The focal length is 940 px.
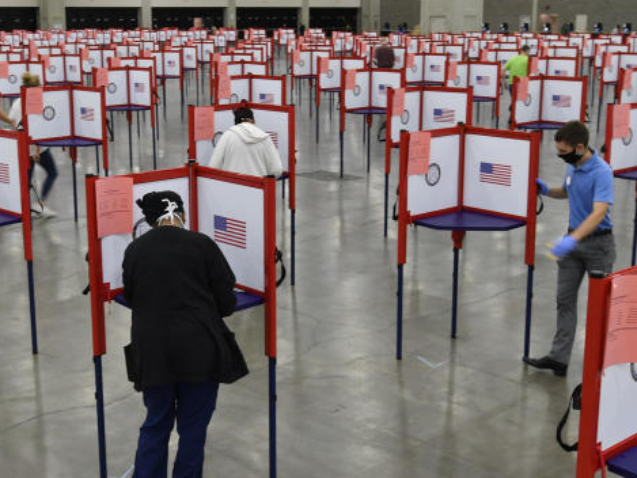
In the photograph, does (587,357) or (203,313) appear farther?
(203,313)

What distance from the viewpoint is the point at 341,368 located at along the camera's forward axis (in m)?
7.23

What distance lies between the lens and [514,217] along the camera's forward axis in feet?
24.8

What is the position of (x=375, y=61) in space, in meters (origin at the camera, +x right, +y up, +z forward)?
(1.30, 4.01, 21.16)

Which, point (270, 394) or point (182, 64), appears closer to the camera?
point (270, 394)

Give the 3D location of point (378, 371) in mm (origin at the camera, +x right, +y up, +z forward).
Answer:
(461, -1017, 7175)

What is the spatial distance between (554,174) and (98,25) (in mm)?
43709

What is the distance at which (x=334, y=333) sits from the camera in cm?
801

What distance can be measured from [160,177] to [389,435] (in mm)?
2217

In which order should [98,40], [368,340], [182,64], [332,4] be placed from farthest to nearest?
[332,4] → [98,40] → [182,64] → [368,340]

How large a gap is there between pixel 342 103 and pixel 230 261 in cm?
1009

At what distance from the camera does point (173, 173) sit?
5.84 metres

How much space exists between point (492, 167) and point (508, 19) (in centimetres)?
5655

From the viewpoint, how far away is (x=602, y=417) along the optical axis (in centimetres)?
327

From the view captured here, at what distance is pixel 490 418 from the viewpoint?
6.34 meters

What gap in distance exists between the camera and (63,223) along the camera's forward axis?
12.0m

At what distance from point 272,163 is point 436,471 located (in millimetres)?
3928

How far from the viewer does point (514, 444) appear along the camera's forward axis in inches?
235

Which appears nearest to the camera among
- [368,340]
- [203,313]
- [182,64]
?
[203,313]

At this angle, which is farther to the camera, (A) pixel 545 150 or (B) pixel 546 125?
(A) pixel 545 150

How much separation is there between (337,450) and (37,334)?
320 centimetres

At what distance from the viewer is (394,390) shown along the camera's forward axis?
682 cm

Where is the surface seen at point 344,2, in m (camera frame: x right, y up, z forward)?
(1.87, 17.01, 67.21)
